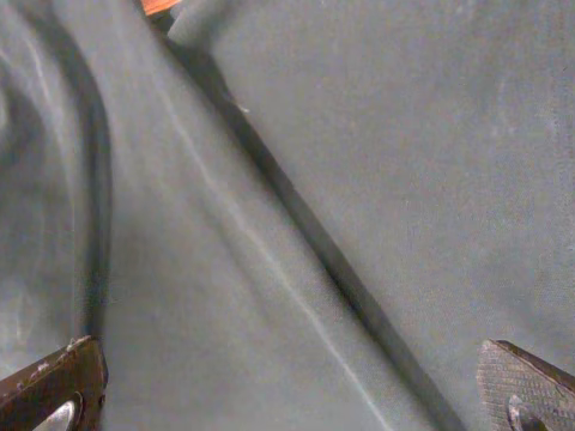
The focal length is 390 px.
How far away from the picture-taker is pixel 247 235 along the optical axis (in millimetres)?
239

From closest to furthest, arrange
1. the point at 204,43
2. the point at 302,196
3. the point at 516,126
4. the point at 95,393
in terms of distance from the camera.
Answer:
the point at 95,393, the point at 516,126, the point at 302,196, the point at 204,43

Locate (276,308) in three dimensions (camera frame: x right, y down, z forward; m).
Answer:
(-0.006, 0.055, 0.230)

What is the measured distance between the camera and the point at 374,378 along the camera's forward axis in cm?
20.4

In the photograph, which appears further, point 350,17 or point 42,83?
point 42,83

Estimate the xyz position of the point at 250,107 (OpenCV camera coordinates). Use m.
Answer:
(-0.022, -0.066, 0.237)

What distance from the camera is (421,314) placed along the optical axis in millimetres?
193

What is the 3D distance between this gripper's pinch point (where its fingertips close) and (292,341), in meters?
0.136

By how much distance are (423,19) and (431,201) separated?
0.091m

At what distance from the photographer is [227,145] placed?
0.803 feet

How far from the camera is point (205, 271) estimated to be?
0.253 metres

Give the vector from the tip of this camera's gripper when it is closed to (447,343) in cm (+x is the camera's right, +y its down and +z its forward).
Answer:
(7.5, 2.8, 9.2)

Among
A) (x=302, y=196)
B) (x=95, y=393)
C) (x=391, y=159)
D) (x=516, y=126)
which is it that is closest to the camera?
(x=95, y=393)

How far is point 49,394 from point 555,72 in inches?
8.27

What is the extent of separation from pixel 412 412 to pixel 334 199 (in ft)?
0.384

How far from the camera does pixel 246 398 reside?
241 mm

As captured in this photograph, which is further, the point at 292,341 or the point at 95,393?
the point at 292,341

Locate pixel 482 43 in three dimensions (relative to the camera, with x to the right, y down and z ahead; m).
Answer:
(0.092, -0.081, 0.178)

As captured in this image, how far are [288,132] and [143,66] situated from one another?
0.121 m

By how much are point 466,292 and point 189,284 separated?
0.168 m

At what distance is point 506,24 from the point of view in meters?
0.174

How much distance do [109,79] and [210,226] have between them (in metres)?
0.136

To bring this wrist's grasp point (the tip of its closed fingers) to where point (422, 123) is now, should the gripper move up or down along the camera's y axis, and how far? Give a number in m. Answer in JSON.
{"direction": "up", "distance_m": 0.080}

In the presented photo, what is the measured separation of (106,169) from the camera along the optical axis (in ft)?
0.942

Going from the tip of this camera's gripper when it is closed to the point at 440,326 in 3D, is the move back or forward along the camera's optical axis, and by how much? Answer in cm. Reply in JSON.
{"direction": "forward", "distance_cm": 9.4}

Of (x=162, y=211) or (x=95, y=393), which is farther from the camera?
(x=162, y=211)

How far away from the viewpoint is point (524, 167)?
17.1cm
